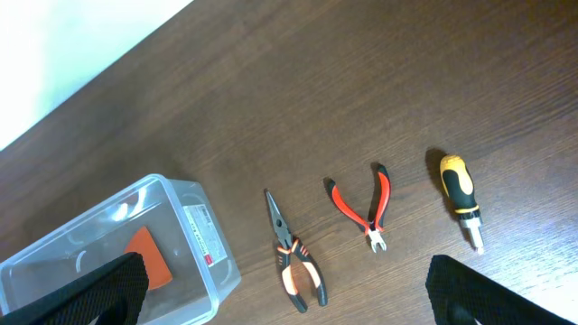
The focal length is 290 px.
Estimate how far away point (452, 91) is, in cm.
36.4
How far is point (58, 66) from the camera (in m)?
0.462
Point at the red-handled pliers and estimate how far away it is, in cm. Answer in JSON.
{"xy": [372, 228], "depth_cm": 37.2}
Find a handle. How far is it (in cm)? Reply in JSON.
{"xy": [456, 179], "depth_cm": 33.1}
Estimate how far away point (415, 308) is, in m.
0.360
